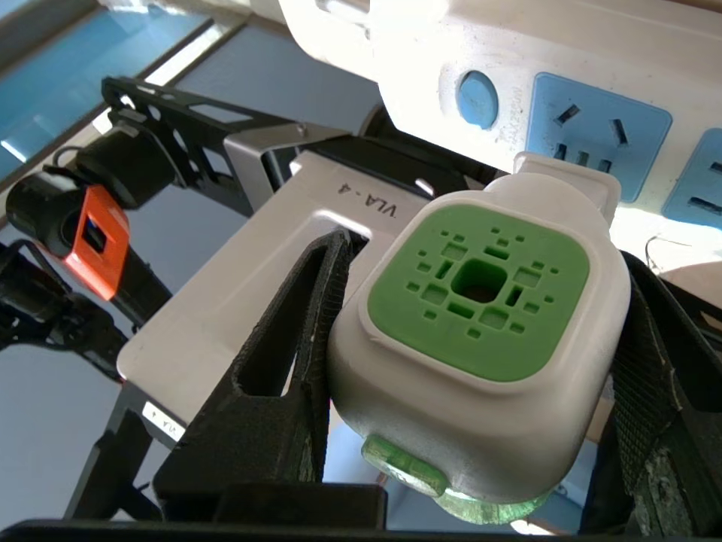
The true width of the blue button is 14 millimetres.
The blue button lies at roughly 149 millimetres from the camera.
